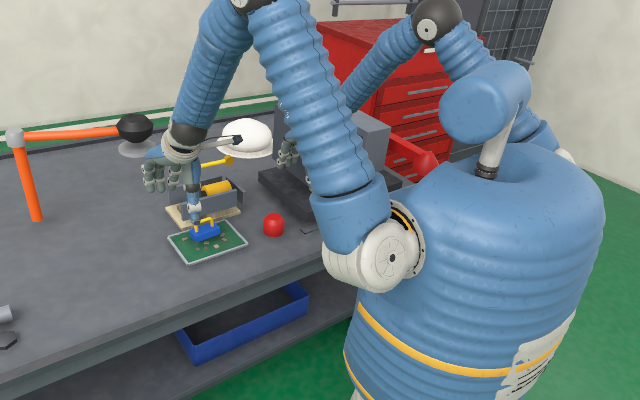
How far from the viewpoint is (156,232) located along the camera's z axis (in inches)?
65.08

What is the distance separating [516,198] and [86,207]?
1.554 metres

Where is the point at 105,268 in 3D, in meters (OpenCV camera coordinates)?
(-0.683, 0.218, 1.469)

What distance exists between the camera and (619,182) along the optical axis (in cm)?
442.0

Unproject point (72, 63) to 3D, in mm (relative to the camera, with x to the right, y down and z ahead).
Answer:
(-2247, -1239, 4186)

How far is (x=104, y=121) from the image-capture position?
4456 mm

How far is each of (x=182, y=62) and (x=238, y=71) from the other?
2.205 feet

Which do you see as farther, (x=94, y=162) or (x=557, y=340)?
(x=94, y=162)

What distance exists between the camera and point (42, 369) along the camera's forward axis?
1.123 m

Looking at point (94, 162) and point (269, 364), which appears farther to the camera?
point (269, 364)

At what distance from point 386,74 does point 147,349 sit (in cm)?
143.4

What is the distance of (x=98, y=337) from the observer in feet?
3.967

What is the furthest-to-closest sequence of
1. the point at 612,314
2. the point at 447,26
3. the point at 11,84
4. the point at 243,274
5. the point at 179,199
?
the point at 11,84, the point at 612,314, the point at 179,199, the point at 243,274, the point at 447,26

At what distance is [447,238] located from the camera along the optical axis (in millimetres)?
745

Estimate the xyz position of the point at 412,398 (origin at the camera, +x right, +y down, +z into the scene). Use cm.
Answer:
(18.3, 39.2, 91.2)

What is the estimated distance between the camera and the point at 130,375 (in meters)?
1.745

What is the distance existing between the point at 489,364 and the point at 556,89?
15.115ft

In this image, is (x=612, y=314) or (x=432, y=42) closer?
(x=432, y=42)

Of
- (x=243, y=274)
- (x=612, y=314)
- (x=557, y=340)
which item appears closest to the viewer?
(x=557, y=340)

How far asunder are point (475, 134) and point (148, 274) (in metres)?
1.115

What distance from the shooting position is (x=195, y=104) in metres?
0.882

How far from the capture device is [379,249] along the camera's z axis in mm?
722

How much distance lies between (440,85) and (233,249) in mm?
2343
